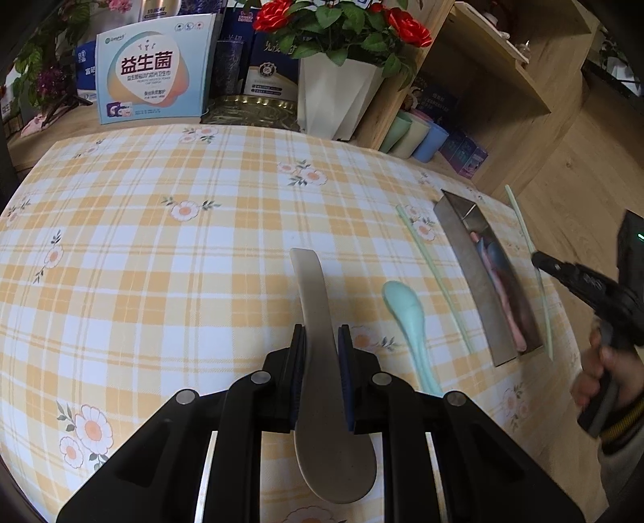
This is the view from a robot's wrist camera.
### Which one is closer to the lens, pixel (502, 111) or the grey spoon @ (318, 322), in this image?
grey spoon @ (318, 322)

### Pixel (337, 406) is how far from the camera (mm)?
100

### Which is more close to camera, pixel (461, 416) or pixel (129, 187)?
pixel (461, 416)

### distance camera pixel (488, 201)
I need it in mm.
539

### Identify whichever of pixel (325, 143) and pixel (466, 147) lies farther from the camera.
pixel (466, 147)

